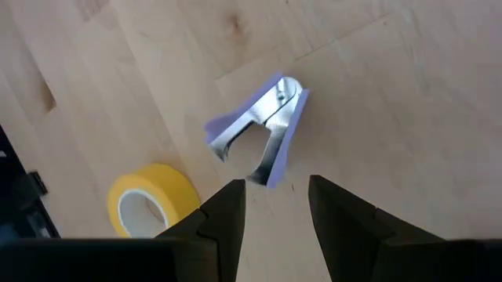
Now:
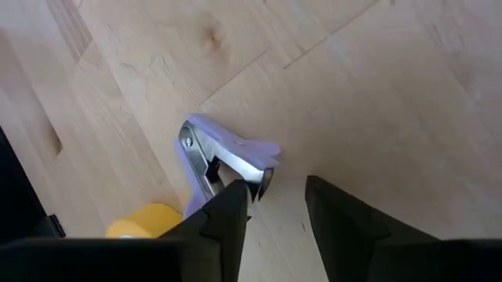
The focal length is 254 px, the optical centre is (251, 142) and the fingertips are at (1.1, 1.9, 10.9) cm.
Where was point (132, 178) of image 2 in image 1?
[134, 140]
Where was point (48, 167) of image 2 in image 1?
[34, 122]
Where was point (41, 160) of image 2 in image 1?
[25, 116]
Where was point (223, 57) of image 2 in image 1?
[243, 42]
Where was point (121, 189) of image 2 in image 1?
[121, 150]
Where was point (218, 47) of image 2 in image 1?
[240, 32]
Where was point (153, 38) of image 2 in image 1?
[176, 14]
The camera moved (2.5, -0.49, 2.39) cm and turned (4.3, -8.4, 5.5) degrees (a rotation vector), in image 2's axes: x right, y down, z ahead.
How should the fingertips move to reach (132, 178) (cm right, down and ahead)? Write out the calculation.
In image 1: (134, 140)
Lens distortion: small
Corrected for the turn = (134, 140) rotated by (-4.3, 8.4, -5.5) degrees = (177, 168)
Shift in x = 177 - 132 = 45 px
Pixels from centre = 177 - 251 = -74 px
Depth = (focal length * move right - pixels from centre * move ahead) / shift = (254 * 2.5 - (-74) * 2.39) / 45 = (635 - (-176.86)) / 45 = 811.86 / 45 = 18.0 cm
Right of the camera: about -8.6 cm
Down from the camera: about 2.6 cm
From the fingertips = (right, down, depth) - fingertips = (-8.6, 2.6, 18.0) - (1.1, 1.9, 10.9) = (-9.7, 0.7, 7.1) cm
Between the fingers? no
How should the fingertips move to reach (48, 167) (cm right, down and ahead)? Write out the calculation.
In image 1: (34, 122)
Lens distortion: small
Corrected for the turn = (34, 122) rotated by (-4.3, 8.4, -5.5) degrees = (92, 159)
Shift in x = 92 - 48 = 44 px
Pixels from centre = 92 - 251 = -159 px
Depth = (focal length * move right - pixels from centre * move ahead) / shift = (254 * 2.5 - (-159) * 2.39) / 44 = (635 - (-380.01)) / 44 = 1015.01 / 44 = 23.1 cm
Right of the camera: about -18.8 cm
Down from the camera: about 2.3 cm
From the fingertips = (right, down, depth) - fingertips = (-18.8, 2.3, 23.1) - (1.1, 1.9, 10.9) = (-19.9, 0.4, 12.2) cm
Between the fingers? no
